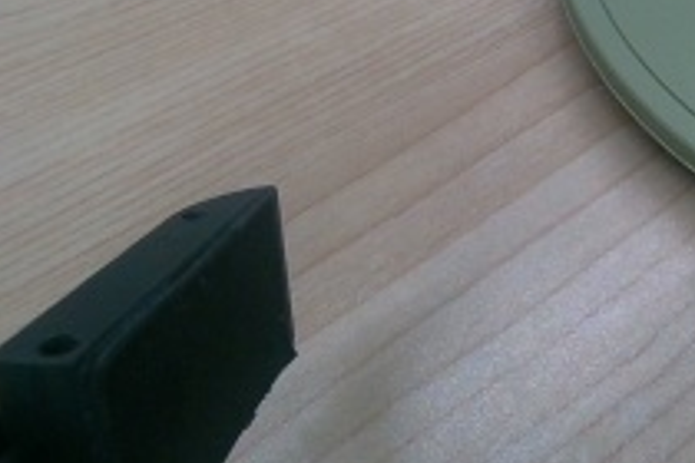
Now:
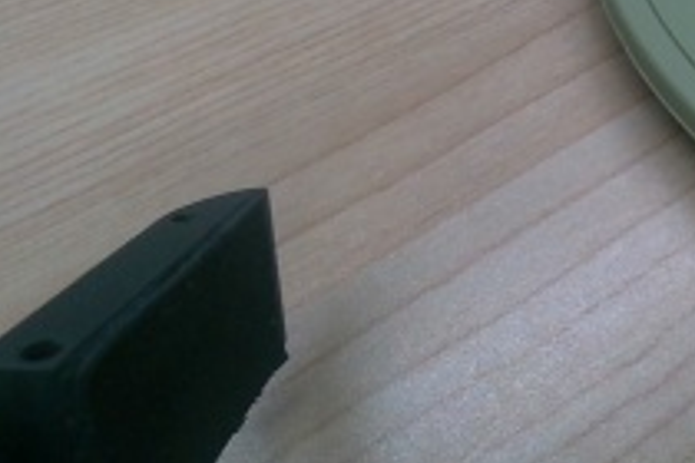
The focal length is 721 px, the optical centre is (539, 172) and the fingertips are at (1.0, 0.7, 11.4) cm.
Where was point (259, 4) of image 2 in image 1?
[273, 52]
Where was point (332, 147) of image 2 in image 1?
[348, 179]
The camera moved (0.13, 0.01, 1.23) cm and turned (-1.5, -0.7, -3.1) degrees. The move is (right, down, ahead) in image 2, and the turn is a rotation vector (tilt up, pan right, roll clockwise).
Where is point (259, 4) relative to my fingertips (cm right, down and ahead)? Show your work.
In image 1: (273, 52)
Lens distortion: small
With the camera's turn undone = (273, 52) rotated by (1.5, 0.7, 3.1) degrees = (289, 19)
Parallax in x = 289 - 259 = 30 px
Pixels from centre = 289 - 539 = -250 px
Depth = (focal length × move right - pixels from centre × move ahead) / parallax = (721 × 0.13 - (-250) × 1.23) / 30 = (93.73 - (-307.5)) / 30 = 401.23 / 30 = 13.4 cm
Right of the camera = (x - centre x) × depth / focal length = (259 - 539) × 13.4 / 721 = -5.2 cm
Down from the camera = (y - centre y) × depth / focal length = (4 - 172) × 13.4 / 721 = -3.1 cm
Offset = (right, down, depth) - fingertips = (-5.2, -3.1, 13.4) - (1.0, 0.7, 11.4) = (-6.2, -3.8, 2.0) cm
If I closed now, would that point be between the fingertips? no
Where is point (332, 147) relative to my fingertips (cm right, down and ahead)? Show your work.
In image 1: (348, 179)
Lens distortion: small
With the camera's turn undone = (348, 179) rotated by (1.5, 0.7, 3.1) degrees = (358, 150)
Parallax in x = 358 - 332 = 26 px
Pixels from centre = 358 - 539 = -181 px
Depth = (focal length × move right - pixels from centre × move ahead) / parallax = (721 × 0.13 - (-181) × 1.23) / 26 = (93.73 - (-222.63)) / 26 = 316.36 / 26 = 12.2 cm
Right of the camera = (x - centre x) × depth / focal length = (332 - 539) × 12.2 / 721 = -3.5 cm
Down from the camera = (y - centre y) × depth / focal length = (147 - 172) × 12.2 / 721 = -0.4 cm
Offset = (right, down, depth) - fingertips = (-3.5, -0.4, 12.2) - (1.0, 0.7, 11.4) = (-4.5, -1.1, 0.8) cm
If I closed now, would that point be between the fingertips? maybe
